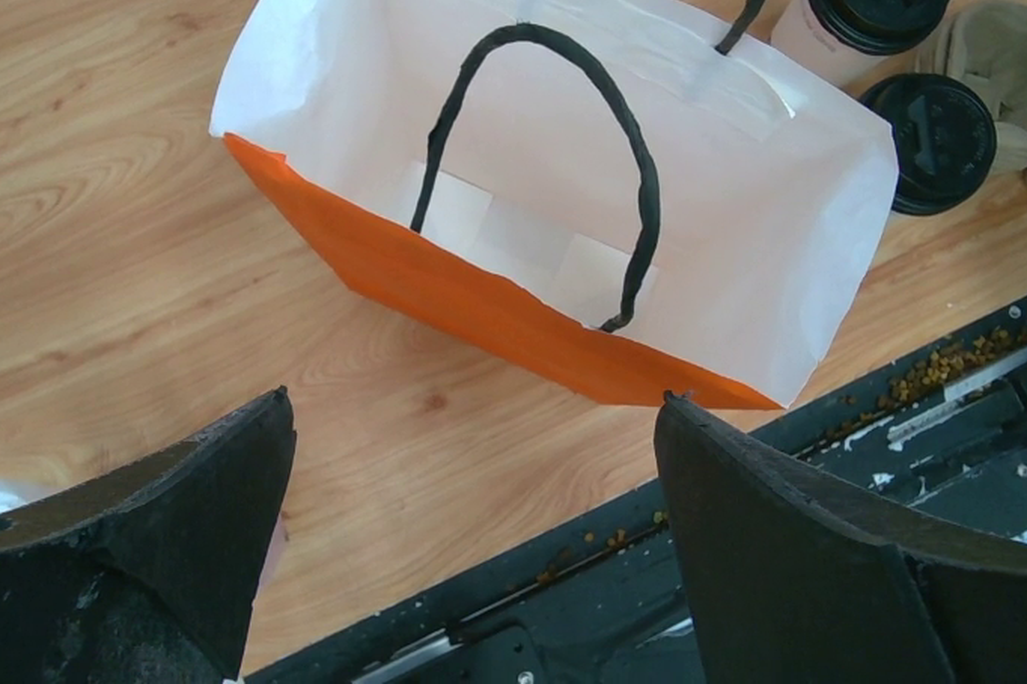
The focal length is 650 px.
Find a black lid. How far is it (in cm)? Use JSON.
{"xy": [935, 115], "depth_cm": 38.8}
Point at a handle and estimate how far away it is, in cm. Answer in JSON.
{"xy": [536, 35], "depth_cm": 27.1}
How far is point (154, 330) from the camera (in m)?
0.47
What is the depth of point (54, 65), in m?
0.49
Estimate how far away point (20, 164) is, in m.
0.48
